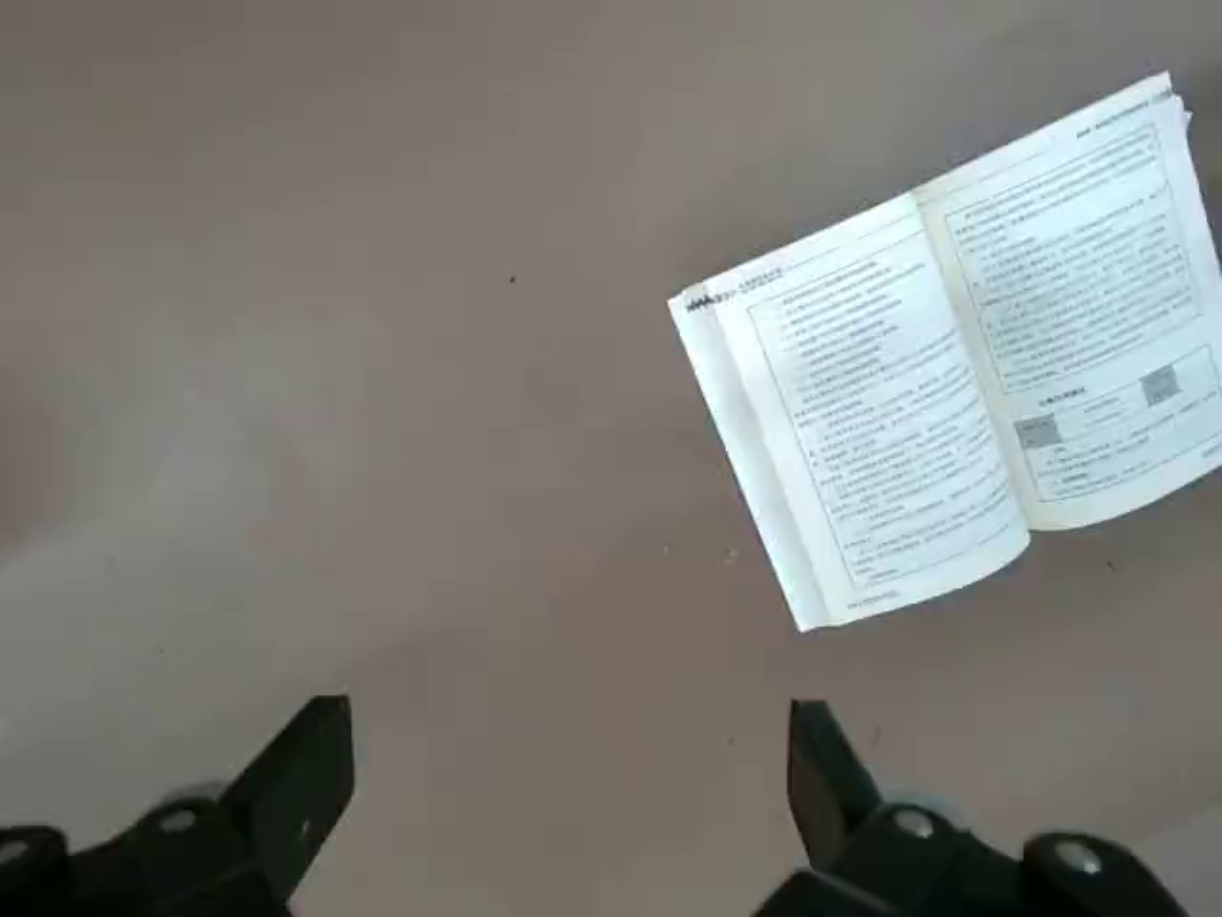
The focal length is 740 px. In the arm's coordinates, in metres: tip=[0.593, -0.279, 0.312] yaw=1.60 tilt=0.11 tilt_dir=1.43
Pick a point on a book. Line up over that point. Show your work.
Book: at (974, 367)
Going straight down, the gripper lands at: (555, 477)
Gap right in the image ≈ 0.264 m
Gap up in the image ≈ 0.067 m
Image right, in the arm's axes = (cos(yaw), sin(yaw)) = (cos(1.60), sin(1.60)) = (-0.029, 1.000)
Image up, in the arm's axes = (-sin(yaw), cos(yaw)) = (-1.000, -0.029)
Move = gap right · image right + gap up · image up = 0.264 · (-0.029, 1.000) + 0.067 · (-1.000, -0.029) = (-0.075, 0.262) m
Goal = tip + move = (0.593, -0.279) + (-0.075, 0.262) = (0.518, -0.017) m
Distance to move = √((-0.075)² + 0.262²) = 0.273 m
Lined up before moving (within 0.02 m)? 0.273 ≥ 0.02, so no
